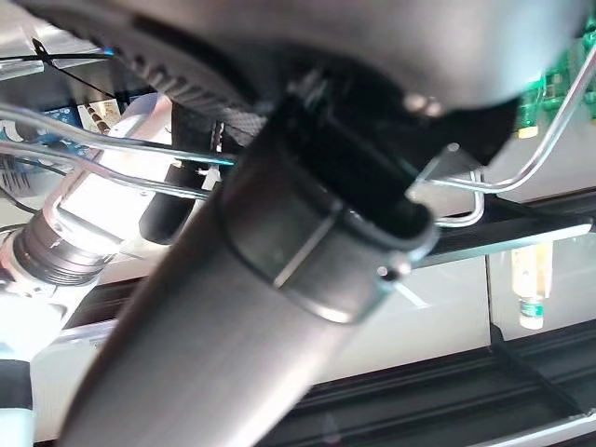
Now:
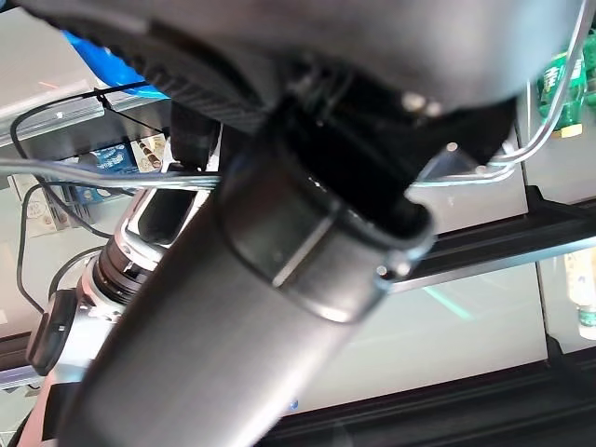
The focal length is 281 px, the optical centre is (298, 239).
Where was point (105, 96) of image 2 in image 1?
[46, 49]
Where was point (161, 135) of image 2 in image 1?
[113, 101]
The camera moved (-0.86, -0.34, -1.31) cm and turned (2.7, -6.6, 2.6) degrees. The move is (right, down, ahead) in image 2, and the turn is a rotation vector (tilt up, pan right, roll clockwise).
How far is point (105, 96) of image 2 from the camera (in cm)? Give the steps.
Same point in image 1: (46, 49)
Lens distortion: small
Corrected for the turn = (46, 49) rotated by (-2.7, 6.6, -2.6) degrees = (98, 93)
Disparity in x = 98 - 105 = -7 px, too small to triangulate
Estimated depth: about 42.3 cm
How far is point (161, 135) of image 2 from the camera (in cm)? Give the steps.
Same point in image 1: (113, 101)
Lens distortion: small
Corrected for the turn = (113, 101) rotated by (-2.7, 6.6, -2.6) degrees = (154, 132)
Disparity in x = 154 - 161 = -7 px, too small to triangulate
Estimated depth: about 60.8 cm
